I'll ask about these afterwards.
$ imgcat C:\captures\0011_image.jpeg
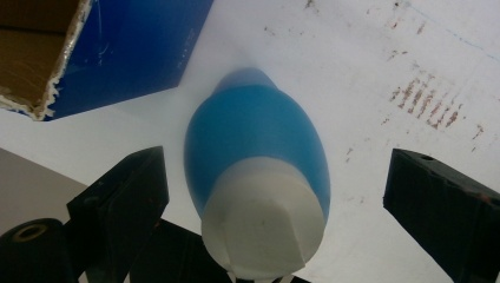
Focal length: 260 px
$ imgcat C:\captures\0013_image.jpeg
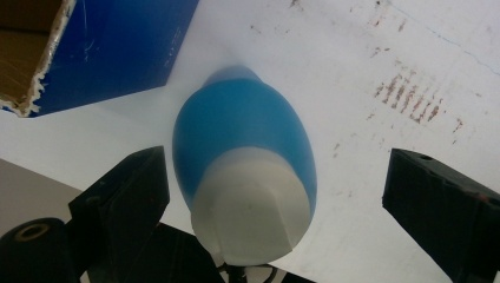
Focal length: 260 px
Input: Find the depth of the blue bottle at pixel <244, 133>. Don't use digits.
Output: three inches
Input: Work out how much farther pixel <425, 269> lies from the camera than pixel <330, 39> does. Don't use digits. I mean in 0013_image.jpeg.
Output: four inches
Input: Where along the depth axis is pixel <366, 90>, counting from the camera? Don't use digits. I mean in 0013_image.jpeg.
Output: ten inches
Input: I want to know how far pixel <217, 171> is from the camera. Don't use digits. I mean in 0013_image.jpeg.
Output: three inches
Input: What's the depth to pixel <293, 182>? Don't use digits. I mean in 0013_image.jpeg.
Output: three inches
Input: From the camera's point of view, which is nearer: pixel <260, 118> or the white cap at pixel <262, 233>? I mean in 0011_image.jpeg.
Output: the white cap at pixel <262, 233>
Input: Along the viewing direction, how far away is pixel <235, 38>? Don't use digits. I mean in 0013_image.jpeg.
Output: nine inches
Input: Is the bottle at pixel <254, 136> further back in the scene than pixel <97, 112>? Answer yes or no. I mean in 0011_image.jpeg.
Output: no
